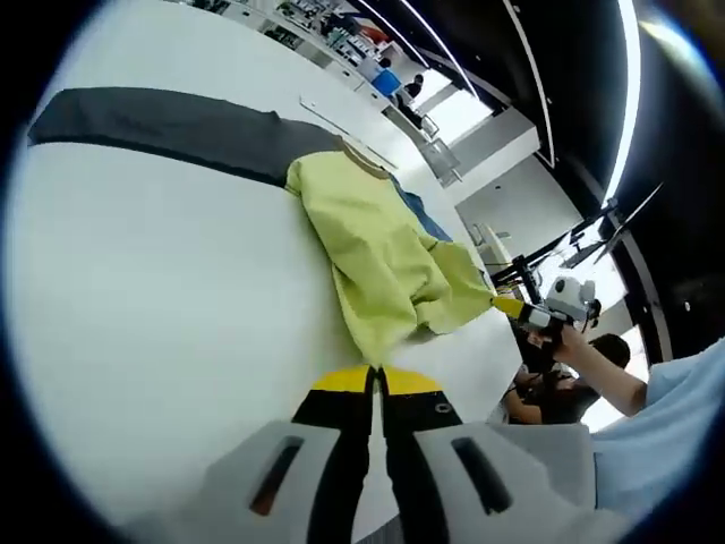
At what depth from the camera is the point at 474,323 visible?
0.41 metres

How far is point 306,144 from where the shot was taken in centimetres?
27.3

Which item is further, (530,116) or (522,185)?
(522,185)

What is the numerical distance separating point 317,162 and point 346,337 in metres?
0.20

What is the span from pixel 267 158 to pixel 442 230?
0.44 meters

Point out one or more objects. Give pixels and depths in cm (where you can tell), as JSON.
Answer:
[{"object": "bench", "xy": [147, 307]}, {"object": "crumpled garment", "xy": [378, 255], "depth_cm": 19.8}]

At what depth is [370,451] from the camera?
5.13 inches

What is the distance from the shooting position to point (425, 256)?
0.26 meters

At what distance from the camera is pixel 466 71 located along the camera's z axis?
3803 millimetres

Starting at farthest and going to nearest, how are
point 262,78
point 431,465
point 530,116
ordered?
point 530,116 → point 262,78 → point 431,465

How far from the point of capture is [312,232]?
0.21 metres

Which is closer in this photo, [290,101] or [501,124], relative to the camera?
[290,101]

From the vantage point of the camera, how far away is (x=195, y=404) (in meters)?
0.08

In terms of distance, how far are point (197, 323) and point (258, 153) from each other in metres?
0.17

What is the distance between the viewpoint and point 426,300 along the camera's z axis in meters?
0.25

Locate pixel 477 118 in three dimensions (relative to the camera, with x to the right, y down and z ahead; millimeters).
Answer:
(2418, -3431, 4431)

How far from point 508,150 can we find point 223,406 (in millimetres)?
4742

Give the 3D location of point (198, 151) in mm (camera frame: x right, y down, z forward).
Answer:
(-146, -95, 142)
